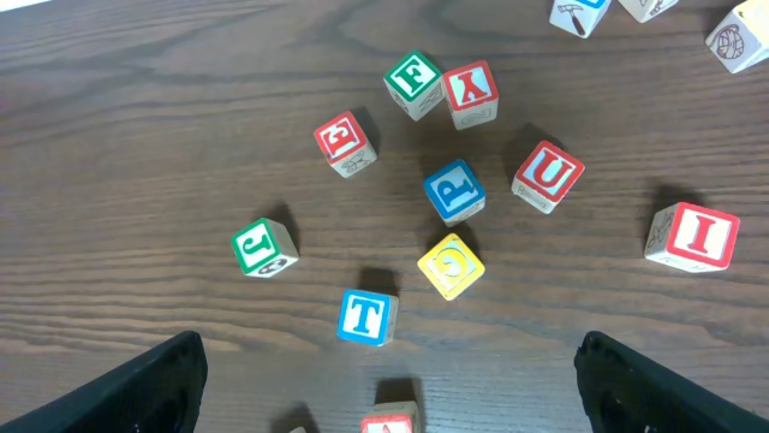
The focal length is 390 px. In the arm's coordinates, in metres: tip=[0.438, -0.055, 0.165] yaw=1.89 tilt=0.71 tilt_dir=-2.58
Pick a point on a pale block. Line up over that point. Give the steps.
Pale block: pixel (570, 18)
Going straight down, the gripper lands at: (436, 327)
Offset right in the image ≈ 0.096 m
Offset up in the image ≈ 0.205 m
Image right, in the arm's axes = (cos(yaw), sin(yaw)) = (cos(1.89), sin(1.89)) = (-0.314, 0.949)
Image up, in the arm's axes = (-sin(yaw), cos(yaw)) = (-0.949, -0.314)
Move = offset right * image right + offset up * image up = 0.096 * (-0.314, 0.949) + 0.205 * (-0.949, -0.314) = (-0.225, 0.027) m
Goal = tip + move = (0.438, -0.055) + (-0.225, 0.027) = (0.213, -0.028) m
Length of the move = sqrt((-0.225)^2 + 0.027^2) = 0.227 m
Already lined up (within 0.02 m)? 0.227 >= 0.02, so no
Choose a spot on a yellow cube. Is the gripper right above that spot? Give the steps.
Yellow cube: pixel (452, 268)
Going straight down, the gripper lands at: (436, 327)
Offset right in the image ≈ 0.013 m
Offset up in the image ≈ 0.035 m
Image right, in the arm's axes = (cos(yaw), sin(yaw)) = (cos(1.89), sin(1.89)) = (-0.314, 0.949)
Image up, in the arm's axes = (-sin(yaw), cos(yaw)) = (-0.949, -0.314)
Move = offset right * image right + offset up * image up = 0.013 * (-0.314, 0.949) + 0.035 * (-0.949, -0.314) = (-0.037, 0.001) m
Goal = tip + move = (0.438, -0.055) + (-0.037, 0.001) = (0.401, -0.054) m
Length of the move = sqrt((-0.037)^2 + 0.001^2) = 0.037 m
Lined up (within 0.02 m)? 0.037 >= 0.02, so no
